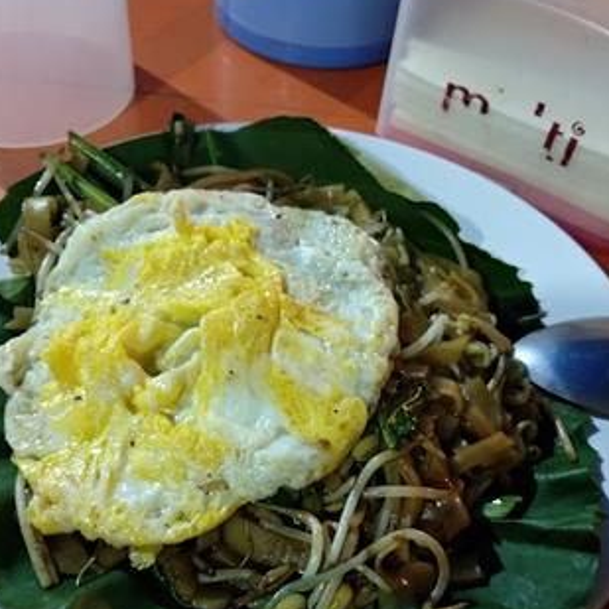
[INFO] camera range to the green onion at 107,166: 522 millimetres.
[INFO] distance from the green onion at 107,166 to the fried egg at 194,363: 113 millimetres.
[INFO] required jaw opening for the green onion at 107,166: 8 millimetres.
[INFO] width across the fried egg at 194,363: 129 millimetres.
